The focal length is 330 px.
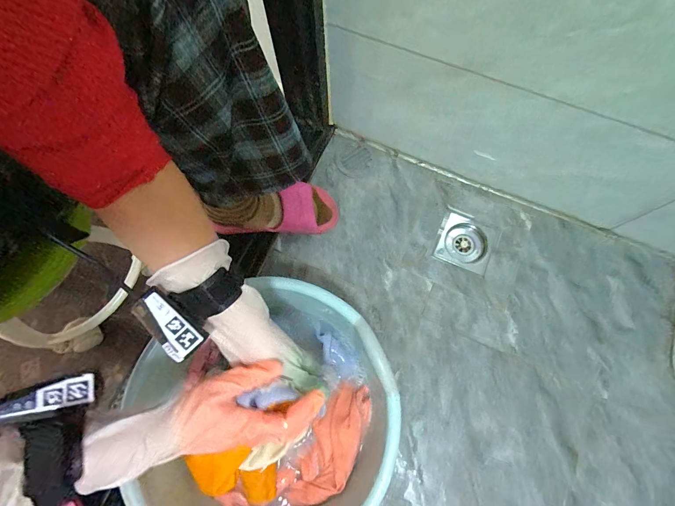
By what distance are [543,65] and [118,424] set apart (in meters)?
0.58

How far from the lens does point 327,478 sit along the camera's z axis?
1.438 feet

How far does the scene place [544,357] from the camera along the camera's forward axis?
54.6cm

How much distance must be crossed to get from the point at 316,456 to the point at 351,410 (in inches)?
3.19

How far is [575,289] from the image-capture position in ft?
1.87

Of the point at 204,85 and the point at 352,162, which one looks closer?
the point at 204,85

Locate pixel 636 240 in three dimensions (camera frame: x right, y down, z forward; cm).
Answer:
(53.3, -2.3, 58.4)

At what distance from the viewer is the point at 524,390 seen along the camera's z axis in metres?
0.54

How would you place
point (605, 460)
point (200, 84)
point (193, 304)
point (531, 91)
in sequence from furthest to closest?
1. point (605, 460)
2. point (531, 91)
3. point (193, 304)
4. point (200, 84)

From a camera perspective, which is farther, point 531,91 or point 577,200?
point 577,200

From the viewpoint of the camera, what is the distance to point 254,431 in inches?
12.17

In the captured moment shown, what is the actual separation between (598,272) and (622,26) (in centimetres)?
39.8

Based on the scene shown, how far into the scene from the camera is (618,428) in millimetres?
518

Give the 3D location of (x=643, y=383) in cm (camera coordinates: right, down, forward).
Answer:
(49.7, 21.3, 53.3)

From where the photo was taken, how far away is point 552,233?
1.987 ft

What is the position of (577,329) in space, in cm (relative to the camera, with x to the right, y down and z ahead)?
(40.6, 12.9, 55.5)

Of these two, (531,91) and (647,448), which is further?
(647,448)

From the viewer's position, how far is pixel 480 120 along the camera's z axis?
50.6 cm

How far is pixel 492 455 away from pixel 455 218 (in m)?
0.40

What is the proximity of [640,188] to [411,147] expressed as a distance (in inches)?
14.05

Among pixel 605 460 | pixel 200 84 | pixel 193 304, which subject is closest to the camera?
pixel 200 84

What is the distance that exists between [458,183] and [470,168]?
3.9 centimetres

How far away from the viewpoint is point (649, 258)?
575 mm
